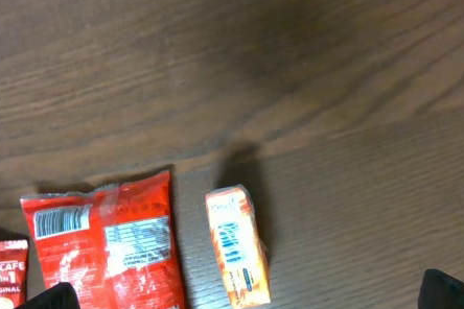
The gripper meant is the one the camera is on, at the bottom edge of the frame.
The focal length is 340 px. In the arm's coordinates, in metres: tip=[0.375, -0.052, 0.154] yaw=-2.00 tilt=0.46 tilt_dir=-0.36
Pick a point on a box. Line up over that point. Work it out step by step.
Box: pixel (238, 246)
Spot straight below the gripper: (247, 245)
Gap right in the image ≈ -0.005 m
Gap up in the image ≈ -0.001 m
Image right, in the arm's axes = (cos(yaw), sin(yaw)) = (cos(-2.00), sin(-2.00)) = (-0.416, -0.909)
Image up, in the arm's axes = (-sin(yaw), cos(yaw)) = (0.909, -0.416)
Move = gap right × image right + gap up × image up = -0.005 × (-0.416, -0.909) + (-0.001) × (0.909, -0.416) = (0.001, 0.005) m
Goal = tip + move = (0.375, -0.052) + (0.001, 0.005) = (0.376, -0.047) m
Distance to move = √(0.001² + 0.005²) = 0.005 m
Lined up before the move (within 0.02 m)? 0.005 < 0.02, so yes
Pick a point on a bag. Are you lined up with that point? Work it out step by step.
Bag: pixel (118, 278)
Spot straight below the gripper: (247, 245)
Gap right in the image ≈ -0.089 m
Gap up in the image ≈ -0.027 m
Image right, in the arm's axes = (cos(yaw), sin(yaw)) = (cos(-2.00), sin(-2.00)) = (-0.416, -0.909)
Image up, in the arm's axes = (-sin(yaw), cos(yaw)) = (0.909, -0.416)
Move = gap right × image right + gap up × image up = -0.089 × (-0.416, -0.909) + (-0.027) × (0.909, -0.416) = (0.012, 0.092) m
Goal = tip + move = (0.375, -0.052) + (0.012, 0.092) = (0.387, 0.040) m
Distance to move = √(0.012² + 0.092²) = 0.093 m
Lined up (within 0.02 m)? 0.093 ≥ 0.02, so no
